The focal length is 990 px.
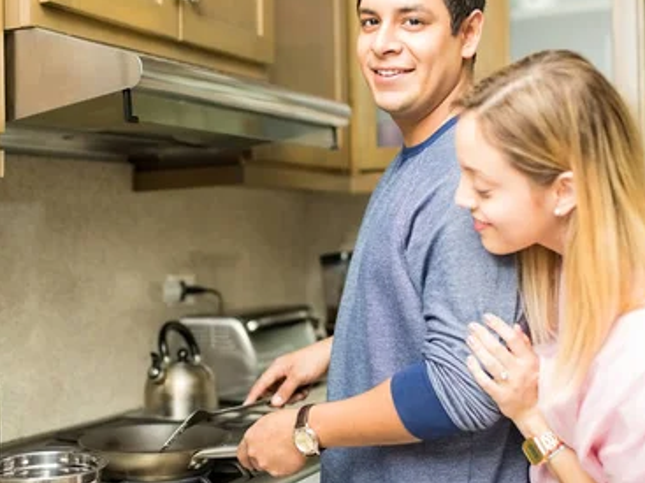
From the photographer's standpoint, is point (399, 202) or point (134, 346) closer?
point (399, 202)

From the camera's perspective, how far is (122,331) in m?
2.32

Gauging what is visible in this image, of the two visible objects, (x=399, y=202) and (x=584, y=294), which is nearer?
(x=584, y=294)

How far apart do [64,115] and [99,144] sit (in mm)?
517

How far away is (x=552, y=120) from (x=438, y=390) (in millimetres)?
356

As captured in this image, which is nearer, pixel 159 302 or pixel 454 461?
pixel 454 461

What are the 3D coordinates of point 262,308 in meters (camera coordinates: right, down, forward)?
(-0.16, 0.18, 2.66)

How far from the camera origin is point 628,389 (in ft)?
3.45

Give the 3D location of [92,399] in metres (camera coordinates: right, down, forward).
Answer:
(-0.52, 0.35, 2.21)

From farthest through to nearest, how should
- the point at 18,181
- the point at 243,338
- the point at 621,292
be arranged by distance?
the point at 243,338 > the point at 18,181 > the point at 621,292

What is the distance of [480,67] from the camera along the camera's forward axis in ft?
8.42

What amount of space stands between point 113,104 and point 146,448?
0.64 m

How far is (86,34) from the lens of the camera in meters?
1.65

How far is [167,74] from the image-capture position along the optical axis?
1587 mm

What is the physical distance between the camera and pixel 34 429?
2.03 m

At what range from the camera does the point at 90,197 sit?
2218 mm

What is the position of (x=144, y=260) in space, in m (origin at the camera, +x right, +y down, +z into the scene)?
(-0.43, 0.05, 2.41)

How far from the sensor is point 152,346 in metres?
2.43

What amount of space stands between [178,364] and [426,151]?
3.09 feet

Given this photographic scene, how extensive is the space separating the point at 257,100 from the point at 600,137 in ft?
2.80

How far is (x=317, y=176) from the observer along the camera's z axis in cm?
253

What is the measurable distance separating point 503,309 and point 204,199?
4.98 ft

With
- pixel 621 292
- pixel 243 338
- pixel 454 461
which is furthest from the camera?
pixel 243 338
